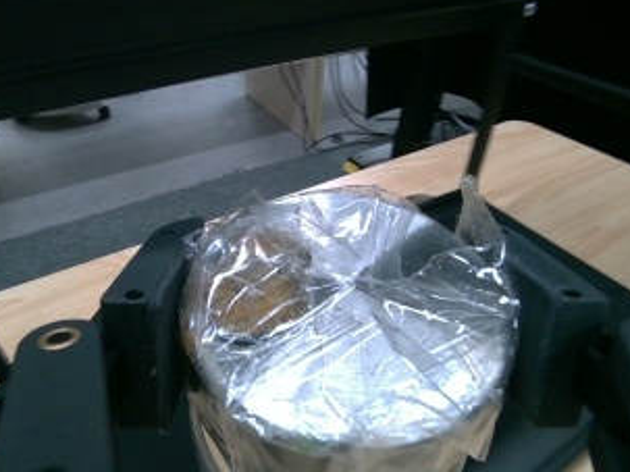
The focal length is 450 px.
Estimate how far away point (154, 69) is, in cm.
19.0
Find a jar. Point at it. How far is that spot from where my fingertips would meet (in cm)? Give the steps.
Where the fingertips would meet: pixel (319, 253), depth ~ 11.4 cm
Jar: pixel (339, 285), depth ~ 7.5 cm
Forward = object depth - fingertip depth = 7.5 - 11.4 = -3.9 cm
Right of the fingertips ~ 0.0 cm
Down from the fingertips ~ 0.3 cm
Distance = sqrt(forward**2 + right**2 + down**2) = sqrt((-3.9)**2 + 0.0**2 + 0.3**2) = 3.9 cm
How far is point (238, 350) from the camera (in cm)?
6.8
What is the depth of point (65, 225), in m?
1.453
